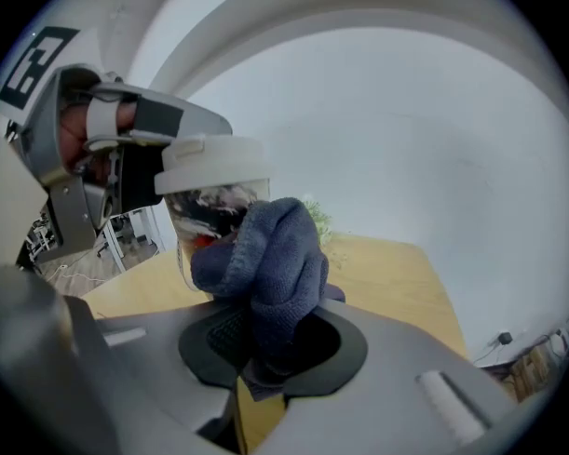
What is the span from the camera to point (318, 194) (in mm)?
380

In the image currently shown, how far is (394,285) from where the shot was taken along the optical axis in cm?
20.1

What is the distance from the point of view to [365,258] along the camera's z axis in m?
0.273

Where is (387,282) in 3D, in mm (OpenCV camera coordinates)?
(183, 97, 209)

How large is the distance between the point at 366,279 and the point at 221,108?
0.708m

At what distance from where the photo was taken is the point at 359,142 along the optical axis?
0.286m

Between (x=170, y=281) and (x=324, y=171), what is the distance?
439 mm

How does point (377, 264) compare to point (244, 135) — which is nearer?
point (377, 264)

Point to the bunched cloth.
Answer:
(270,263)

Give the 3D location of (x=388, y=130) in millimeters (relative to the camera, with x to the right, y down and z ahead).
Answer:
(240, -221, 243)

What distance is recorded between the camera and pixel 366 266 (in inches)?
9.90

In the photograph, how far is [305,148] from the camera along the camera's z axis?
1.150ft

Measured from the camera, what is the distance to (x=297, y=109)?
31.8 centimetres

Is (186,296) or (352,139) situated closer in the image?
(186,296)

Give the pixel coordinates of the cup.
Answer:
(210,194)

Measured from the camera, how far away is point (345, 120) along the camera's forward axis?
0.278m

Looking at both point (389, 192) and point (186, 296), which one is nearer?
point (186, 296)

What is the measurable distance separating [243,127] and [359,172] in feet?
1.309

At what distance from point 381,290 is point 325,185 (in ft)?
0.913
